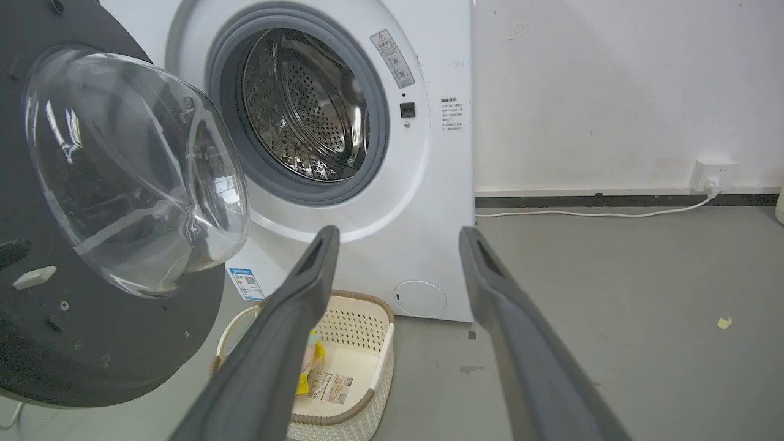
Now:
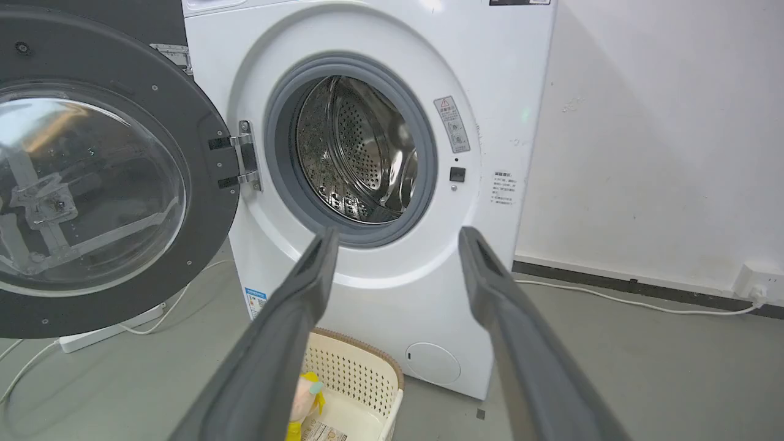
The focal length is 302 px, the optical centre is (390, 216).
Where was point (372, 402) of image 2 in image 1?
[371, 344]
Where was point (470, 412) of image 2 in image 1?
[462, 335]
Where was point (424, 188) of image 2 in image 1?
[379, 131]
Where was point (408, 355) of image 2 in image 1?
[396, 296]
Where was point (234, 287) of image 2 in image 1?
[222, 274]
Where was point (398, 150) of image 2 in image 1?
[355, 107]
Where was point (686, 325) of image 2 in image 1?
[650, 226]
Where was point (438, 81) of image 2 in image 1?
[371, 16]
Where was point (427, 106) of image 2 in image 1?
[364, 44]
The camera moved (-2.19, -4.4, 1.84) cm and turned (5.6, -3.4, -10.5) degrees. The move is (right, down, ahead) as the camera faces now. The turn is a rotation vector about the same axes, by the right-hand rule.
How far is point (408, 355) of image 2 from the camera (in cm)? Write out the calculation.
In image 1: (396, 296)
Lens distortion: small
With the camera's turn undone = (396, 296) rotated by (-5.6, 3.4, 10.5) degrees = (396, 330)
Shift in y = 330 − 355 = -25 px
Pixels from centre = 330 − 216 = 114 px
Depth = (focal length × move down − pixels from centre × move ahead) ÷ shift = (302 × (-4.4) − 114 × 1.84) ÷ (-25) = (-1328.8 − 209.76) ÷ (-25) = -1538.56 ÷ (-25) = 61.5 cm
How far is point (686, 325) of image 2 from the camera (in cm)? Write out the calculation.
In image 1: (650, 226)
Lens distortion: too large to triangulate
Depth ≈ 78.4 cm
